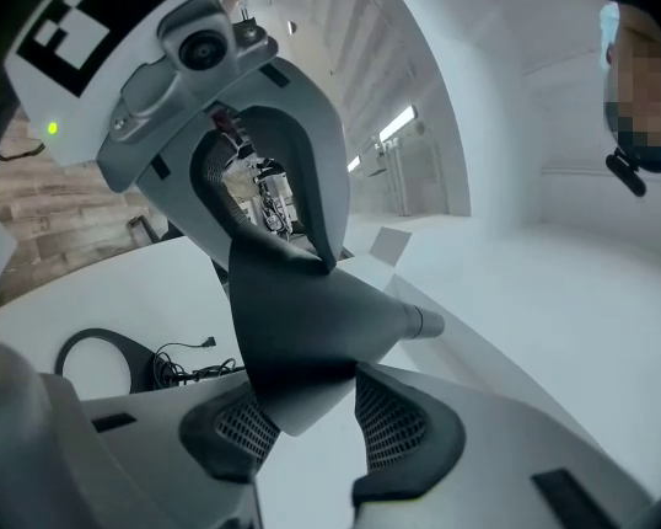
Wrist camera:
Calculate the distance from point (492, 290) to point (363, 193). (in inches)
About 212.2 inches, straight-line.

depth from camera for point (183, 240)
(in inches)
The camera is 16.9 inches from point (183, 240).

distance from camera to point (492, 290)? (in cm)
Approximately 58.5 centimetres.

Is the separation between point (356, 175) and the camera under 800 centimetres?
Yep

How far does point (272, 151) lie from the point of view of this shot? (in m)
It's 0.104 metres away.

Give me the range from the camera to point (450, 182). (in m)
Depth: 1.149 metres.

